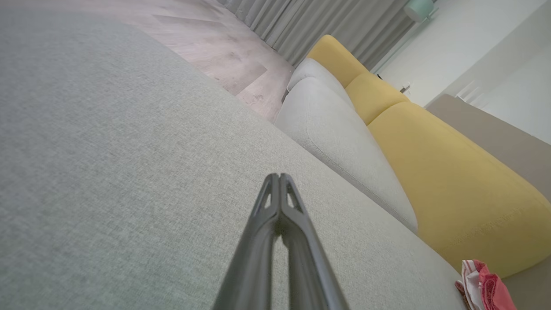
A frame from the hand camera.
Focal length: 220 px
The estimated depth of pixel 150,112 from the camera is 8 inches.
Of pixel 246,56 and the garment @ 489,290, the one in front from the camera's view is the garment @ 489,290.
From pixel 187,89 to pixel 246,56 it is 80 inches.
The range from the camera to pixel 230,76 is 58 inches.
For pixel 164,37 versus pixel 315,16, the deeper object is pixel 315,16.
